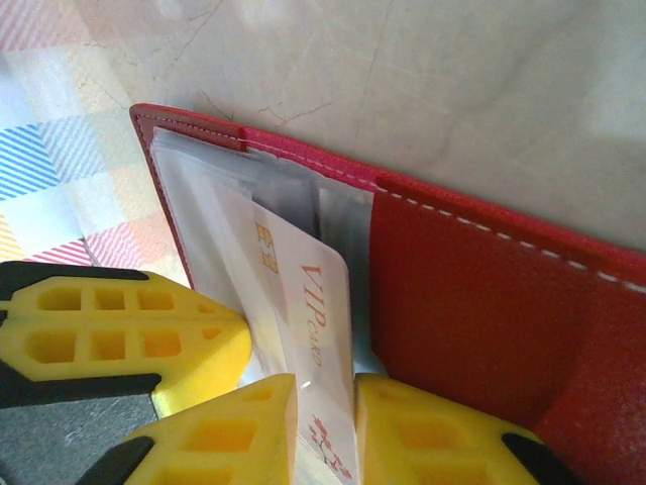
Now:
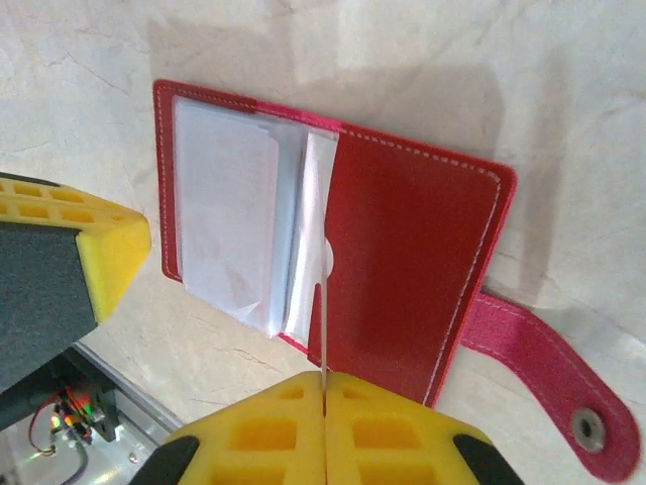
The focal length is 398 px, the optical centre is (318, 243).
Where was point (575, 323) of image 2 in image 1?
out of view
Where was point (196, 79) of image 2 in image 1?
[181, 96]
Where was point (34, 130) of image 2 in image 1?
[89, 155]
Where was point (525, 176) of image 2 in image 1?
out of view
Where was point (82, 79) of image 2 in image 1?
[100, 100]
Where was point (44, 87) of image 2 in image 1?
[82, 110]
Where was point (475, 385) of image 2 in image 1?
out of view
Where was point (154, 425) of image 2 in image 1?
hidden
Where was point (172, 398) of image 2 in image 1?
hidden
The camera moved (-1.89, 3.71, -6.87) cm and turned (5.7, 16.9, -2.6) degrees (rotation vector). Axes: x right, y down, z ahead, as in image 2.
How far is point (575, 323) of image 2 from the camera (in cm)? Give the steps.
Match in image 1: out of view, so can't triangulate
Depth by eye ≈ 11.5 cm
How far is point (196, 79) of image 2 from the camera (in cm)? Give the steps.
Match in image 1: (181, 96)
Lens distortion: small
With the camera's turn undone = (181, 96) rotated by (-5.7, -16.9, 2.6) degrees = (46, 111)
Parallax in x = 46 - 196 = -150 px
Pixels from centre = 46 - 318 = -272 px
Depth = (focal length × move right - pixels from centre × move ahead) / parallax = (398 × (-1.89) - (-272) × (-6.87)) / (-150) = (-752.22 - 1868.64) / (-150) = -2620.86 / (-150) = 17.5 cm
